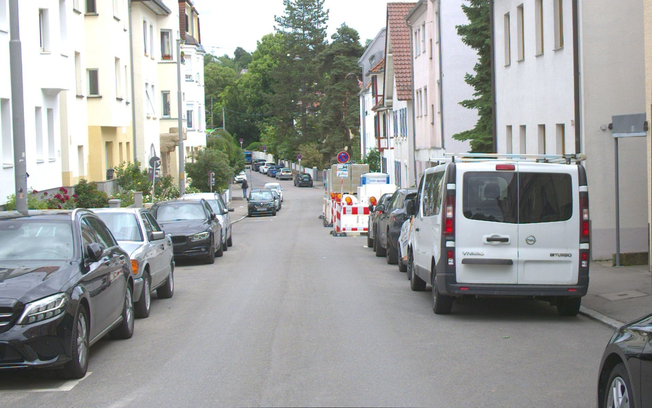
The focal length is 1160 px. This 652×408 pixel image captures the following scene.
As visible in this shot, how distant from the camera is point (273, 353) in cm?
1140

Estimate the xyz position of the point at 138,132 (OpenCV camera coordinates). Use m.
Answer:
(-8.29, -2.97, 52.00)

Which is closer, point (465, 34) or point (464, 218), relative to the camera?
point (464, 218)

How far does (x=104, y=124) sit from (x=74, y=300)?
36.3 m

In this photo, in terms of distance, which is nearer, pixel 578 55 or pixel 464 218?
pixel 464 218

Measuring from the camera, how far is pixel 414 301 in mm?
16709

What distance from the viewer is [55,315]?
31.4ft

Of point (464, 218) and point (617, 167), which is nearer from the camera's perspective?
point (464, 218)

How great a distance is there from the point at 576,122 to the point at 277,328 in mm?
12323

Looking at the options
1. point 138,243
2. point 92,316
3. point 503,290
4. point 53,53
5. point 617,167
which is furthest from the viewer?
point 53,53

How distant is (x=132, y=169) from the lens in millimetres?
48057

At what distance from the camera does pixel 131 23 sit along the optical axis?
48.1 m

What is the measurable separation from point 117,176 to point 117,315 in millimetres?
35321

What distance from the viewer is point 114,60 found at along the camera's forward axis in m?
45.2

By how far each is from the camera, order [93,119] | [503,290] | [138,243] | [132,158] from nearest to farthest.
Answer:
[503,290] → [138,243] → [93,119] → [132,158]

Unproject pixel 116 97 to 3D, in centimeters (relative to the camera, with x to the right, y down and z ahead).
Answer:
(-806, -394, 4528)

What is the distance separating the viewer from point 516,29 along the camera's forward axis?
30704mm

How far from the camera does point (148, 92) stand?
188ft

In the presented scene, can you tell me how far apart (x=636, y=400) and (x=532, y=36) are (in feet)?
76.3

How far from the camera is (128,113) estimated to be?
154 feet

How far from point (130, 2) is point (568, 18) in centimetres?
2725

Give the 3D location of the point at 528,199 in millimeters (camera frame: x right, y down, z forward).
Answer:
(2493, -12, 14163)

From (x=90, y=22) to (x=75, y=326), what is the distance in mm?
35999
